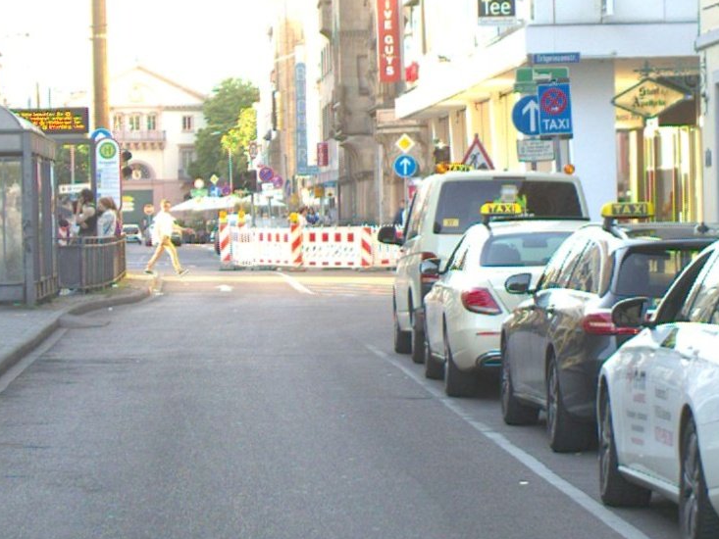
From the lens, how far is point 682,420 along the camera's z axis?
619 inches

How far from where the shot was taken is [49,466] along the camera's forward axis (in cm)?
2060

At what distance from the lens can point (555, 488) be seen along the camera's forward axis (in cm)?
1912

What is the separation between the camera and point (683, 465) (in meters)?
15.7

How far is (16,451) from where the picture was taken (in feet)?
72.8

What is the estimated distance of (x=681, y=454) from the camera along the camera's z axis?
15.7 metres

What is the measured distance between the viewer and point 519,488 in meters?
19.0

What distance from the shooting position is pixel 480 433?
78.4 feet
